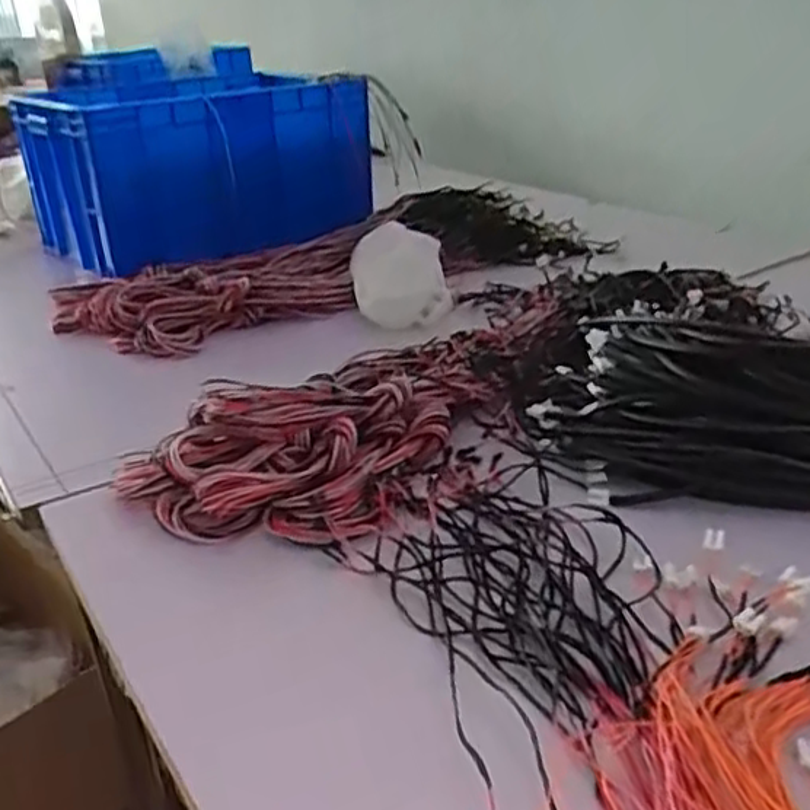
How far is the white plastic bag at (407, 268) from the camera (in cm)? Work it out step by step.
Opposite edges: (394, 220), (394, 329)
Physical size ≈ 15.2 cm
Size in pixels = 329 - 220 = 109 px
Focal length ≈ 850 px
Depth = focal length * physical size / size in pixels = 850 * 15.2 / 109 = 118.5 cm
